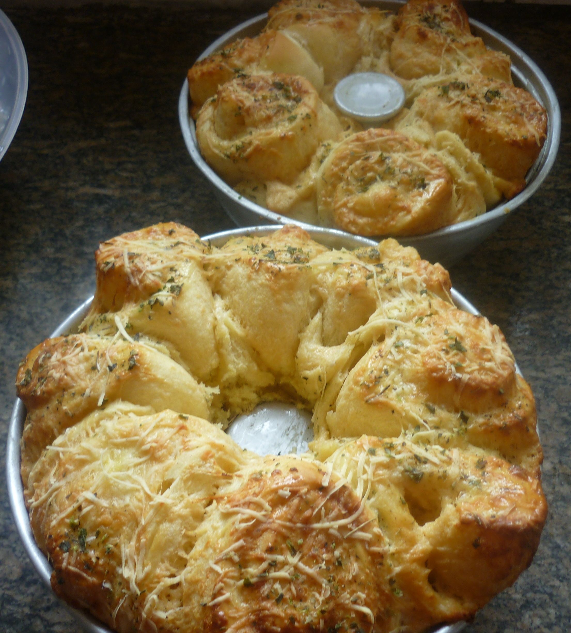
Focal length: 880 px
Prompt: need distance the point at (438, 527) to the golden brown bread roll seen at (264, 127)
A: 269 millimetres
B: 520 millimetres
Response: A

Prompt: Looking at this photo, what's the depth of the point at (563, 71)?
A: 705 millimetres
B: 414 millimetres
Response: A

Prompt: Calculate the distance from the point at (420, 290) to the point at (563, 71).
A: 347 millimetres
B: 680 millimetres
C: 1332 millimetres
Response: A

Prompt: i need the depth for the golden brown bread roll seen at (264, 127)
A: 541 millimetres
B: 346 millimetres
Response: A

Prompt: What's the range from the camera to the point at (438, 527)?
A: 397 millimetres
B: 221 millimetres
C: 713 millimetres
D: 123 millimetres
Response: A

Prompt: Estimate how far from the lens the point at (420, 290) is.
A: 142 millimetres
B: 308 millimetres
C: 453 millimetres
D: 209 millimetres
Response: C

